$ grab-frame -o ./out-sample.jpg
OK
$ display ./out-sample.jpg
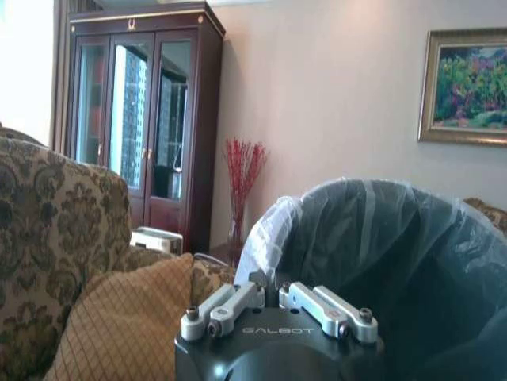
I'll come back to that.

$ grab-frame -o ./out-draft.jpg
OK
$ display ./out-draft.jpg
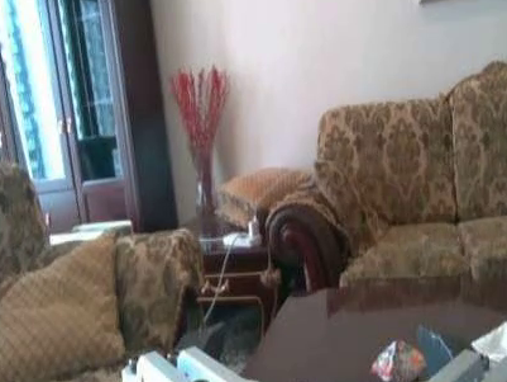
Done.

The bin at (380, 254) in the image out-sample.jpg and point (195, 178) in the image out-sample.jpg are two hundred seven centimetres apart.
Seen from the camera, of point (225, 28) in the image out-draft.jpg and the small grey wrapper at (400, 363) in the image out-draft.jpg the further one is point (225, 28) in the image out-draft.jpg.
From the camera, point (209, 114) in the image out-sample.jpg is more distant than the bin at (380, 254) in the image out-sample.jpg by two hundred eleven centimetres.
